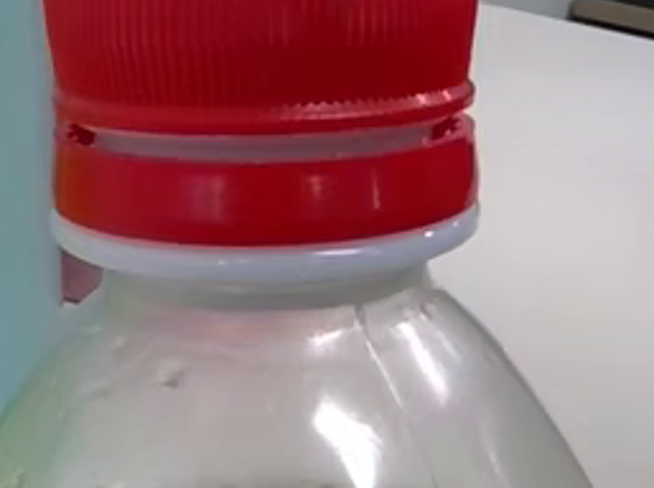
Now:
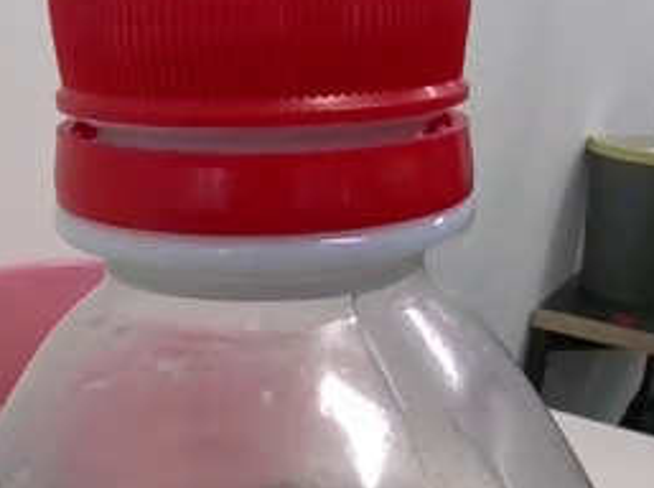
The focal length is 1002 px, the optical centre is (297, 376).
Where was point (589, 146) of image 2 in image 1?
out of view
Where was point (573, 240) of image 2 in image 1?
out of view
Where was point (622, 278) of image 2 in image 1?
out of view
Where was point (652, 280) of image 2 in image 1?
out of view
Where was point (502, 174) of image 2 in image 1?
out of view
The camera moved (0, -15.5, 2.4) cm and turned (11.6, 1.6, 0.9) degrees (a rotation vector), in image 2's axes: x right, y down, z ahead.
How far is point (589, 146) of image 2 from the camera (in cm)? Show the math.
In image 1: out of view, so can't triangulate
Estimated depth ≈ 154.3 cm
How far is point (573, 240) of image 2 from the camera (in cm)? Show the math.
In image 1: out of view, so can't triangulate
Estimated depth ≈ 162.9 cm
